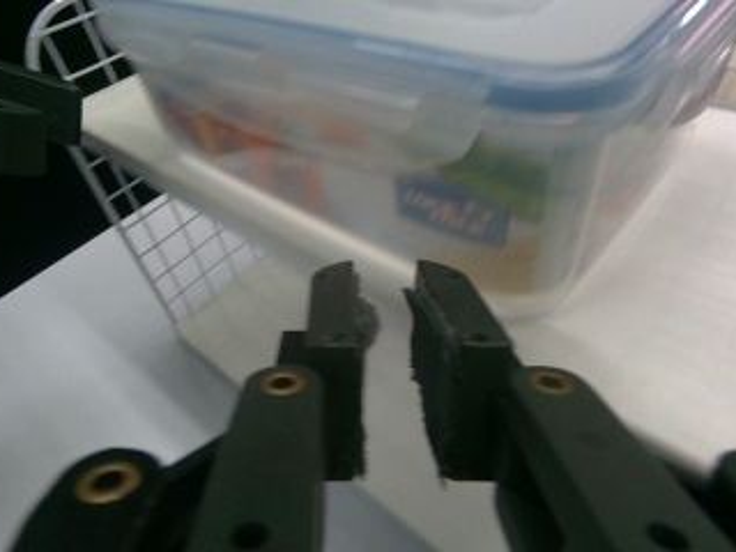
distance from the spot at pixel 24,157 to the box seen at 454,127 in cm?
15.0
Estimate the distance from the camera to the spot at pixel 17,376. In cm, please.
40.4
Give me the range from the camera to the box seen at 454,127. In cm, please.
10.1
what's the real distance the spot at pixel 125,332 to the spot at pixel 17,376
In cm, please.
9.4
